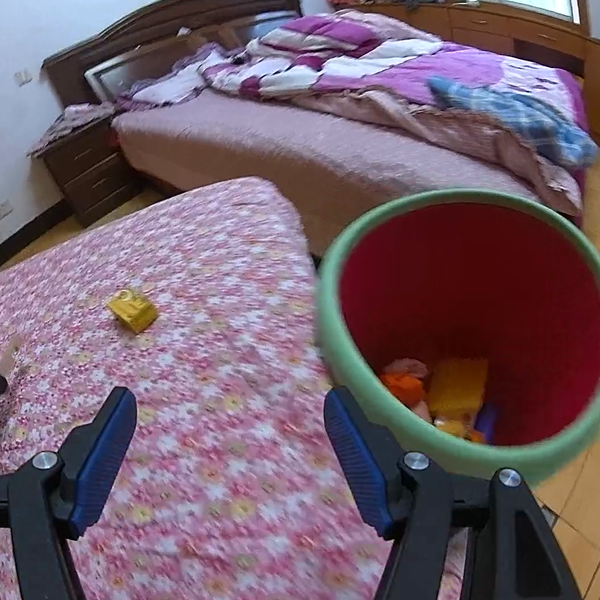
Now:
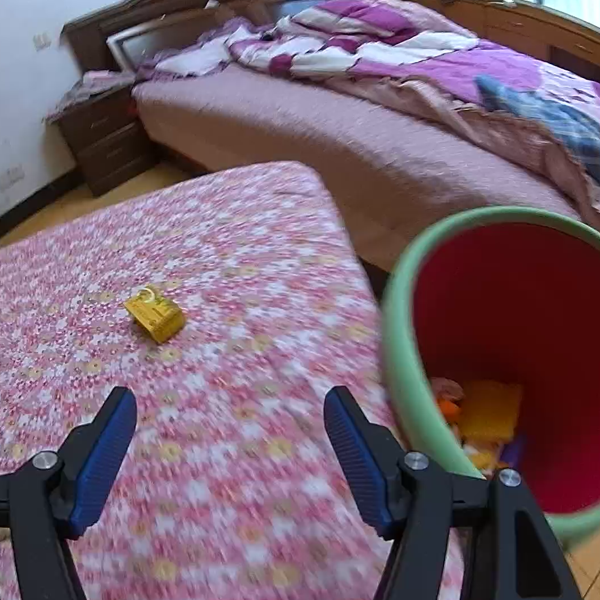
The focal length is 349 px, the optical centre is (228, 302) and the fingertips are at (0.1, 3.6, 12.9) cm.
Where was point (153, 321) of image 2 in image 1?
[130, 314]
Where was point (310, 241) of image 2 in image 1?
[261, 241]
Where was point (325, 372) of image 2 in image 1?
[269, 340]
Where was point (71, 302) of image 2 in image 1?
[64, 309]
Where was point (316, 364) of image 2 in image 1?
[262, 335]
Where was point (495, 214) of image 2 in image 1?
[433, 197]
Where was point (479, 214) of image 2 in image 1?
[418, 198]
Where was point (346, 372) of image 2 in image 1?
[287, 338]
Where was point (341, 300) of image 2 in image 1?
[284, 284]
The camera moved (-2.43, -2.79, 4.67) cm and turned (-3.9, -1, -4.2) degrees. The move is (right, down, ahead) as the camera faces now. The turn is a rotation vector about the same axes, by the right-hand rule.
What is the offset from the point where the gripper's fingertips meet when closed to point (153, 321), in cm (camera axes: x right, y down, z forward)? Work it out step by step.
In image 1: (130, 314)
Lens distortion: small
Without the rotation = (130, 314) rotated by (3.9, 1, 4.2) degrees = (137, 283)
Parallax in y = 283 − 321 = -38 px
Pixels from centre = 283 − 302 = -19 px
Depth = (focal length × move down − pixels from centre × move ahead) ÷ parallax = (349 × (-2.79) − (-19) × 4.67) ÷ (-38) = (-973.71 − (-88.73)) ÷ (-38) = -884.98 ÷ (-38) = 23.3 cm
Right of the camera = (x − centre x) × depth ÷ focal length = (153 − 228) × 23.3 ÷ 349 = -5.0 cm
Down from the camera = (y − centre y) × depth ÷ focal length = (321 − 302) × 23.3 ÷ 349 = 1.3 cm
Offset = (right, down, depth) − fingertips = (-5.0, 1.3, 23.3) − (0.1, 3.6, 12.9) = (-5.1, -2.3, 10.4) cm
Between the fingers? no
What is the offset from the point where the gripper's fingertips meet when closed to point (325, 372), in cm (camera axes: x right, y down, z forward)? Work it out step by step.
In image 1: (269, 340)
Lens distortion: small
Without the rotation = (269, 340) rotated by (3.9, 1, 4.2) degrees = (273, 319)
Parallax in y = 319 − 372 = -53 px
Pixels from centre = 319 − 302 = 17 px
Depth = (focal length × move down − pixels from centre × move ahead) ÷ parallax = (349 × (-2.79) − 17 × 4.67) ÷ (-53) = (-973.71 − 79.39) ÷ (-53) = -1053.1 ÷ (-53) = 19.9 cm
Right of the camera ≈ 5.7 cm
Down from the camera ≈ 4.1 cm
Offset = (right, down, depth) − fingertips = (5.7, 4.1, 19.9) − (0.1, 3.6, 12.9) = (5.6, 0.5, 7.0) cm
Between the fingers? no
